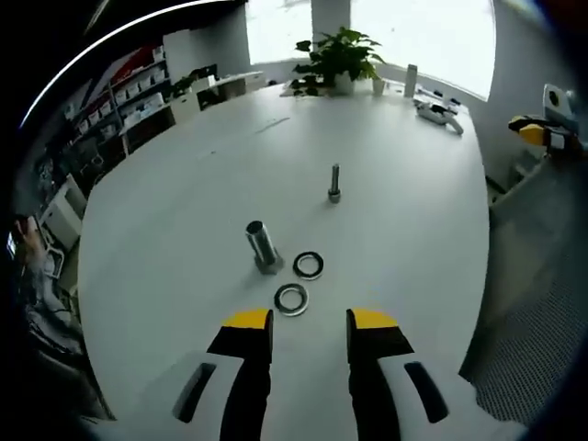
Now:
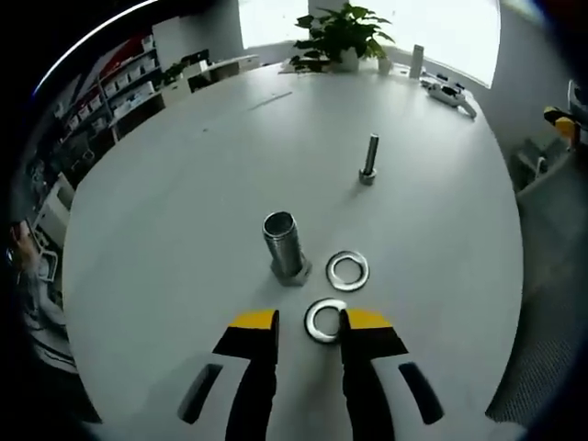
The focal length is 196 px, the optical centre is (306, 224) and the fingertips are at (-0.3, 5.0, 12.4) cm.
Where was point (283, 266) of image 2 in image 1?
[261, 259]
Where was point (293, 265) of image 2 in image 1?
[267, 258]
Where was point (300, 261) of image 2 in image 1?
[273, 255]
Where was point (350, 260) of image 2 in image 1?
[312, 258]
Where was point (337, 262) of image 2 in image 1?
[302, 259]
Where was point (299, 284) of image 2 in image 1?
[273, 273]
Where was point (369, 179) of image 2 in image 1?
[336, 198]
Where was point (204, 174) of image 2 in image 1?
[211, 190]
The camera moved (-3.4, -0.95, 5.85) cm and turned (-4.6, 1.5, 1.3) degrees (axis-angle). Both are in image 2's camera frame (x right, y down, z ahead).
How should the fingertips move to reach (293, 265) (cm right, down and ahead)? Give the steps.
Match in image 1: (267, 258)
Lens distortion: small
Without the rotation = (267, 258) rotated by (4.6, -1.5, -1.3) degrees = (263, 243)
Parallax in x = 263 - 293 = -30 px
Pixels from centre = 263 - 306 = -43 px
Depth = (focal length * move right - pixels from centre * move ahead) / parallax = (196 * (-3.4) - (-43) * 5.85) / (-30) = (-666.4 - (-251.55)) / (-30) = -414.85 / (-30) = 13.8 cm
Right of the camera = (x - centre x) * depth / focal length = (293 - 306) * 13.8 / 196 = -0.9 cm
Down from the camera = (y - centre y) * depth / focal length = (265 - 224) * 13.8 / 196 = 2.9 cm
From the fingertips = (right, down, depth) - fingertips = (-0.9, 2.9, 13.8) - (-0.3, 5.0, 12.4) = (-0.6, -2.1, 1.4) cm
Would closing now pinch that exact spot? no
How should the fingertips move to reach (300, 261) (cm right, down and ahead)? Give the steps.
Match in image 1: (273, 255)
Lens distortion: small
Without the rotation = (273, 255) rotated by (4.6, -1.5, -1.3) degrees = (269, 240)
Parallax in x = 269 - 300 = -31 px
Pixels from centre = 269 - 306 = -37 px
Depth = (focal length * move right - pixels from centre * move ahead) / parallax = (196 * (-3.4) - (-37) * 5.85) / (-31) = (-666.4 - (-216.45)) / (-31) = -449.95 / (-31) = 14.5 cm
Right of the camera = (x - centre x) * depth / focal length = (300 - 306) * 14.5 / 196 = -0.4 cm
Down from the camera = (y - centre y) * depth / focal length = (261 - 224) * 14.5 / 196 = 2.7 cm
From the fingertips = (right, down, depth) - fingertips = (-0.4, 2.7, 14.5) - (-0.3, 5.0, 12.4) = (-0.1, -2.3, 2.1) cm
Would closing now pinch that exact spot? no
